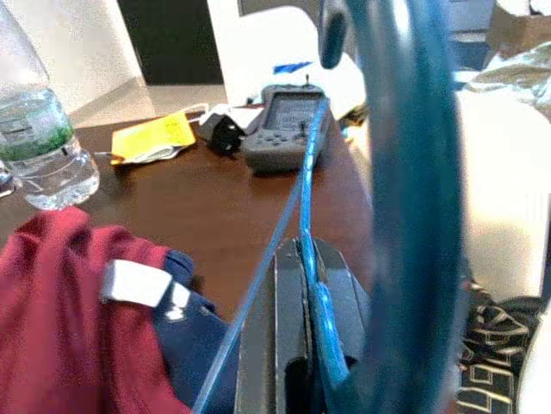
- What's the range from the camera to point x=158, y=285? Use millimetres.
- Around 219 millimetres
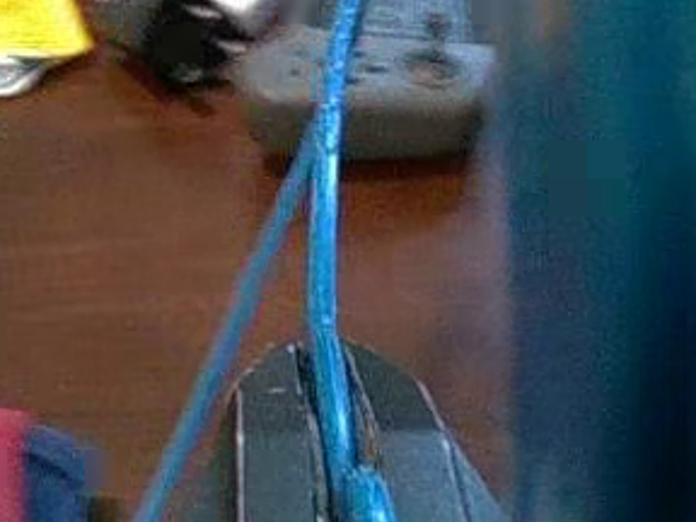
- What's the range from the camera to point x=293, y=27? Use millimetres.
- Around 401 millimetres
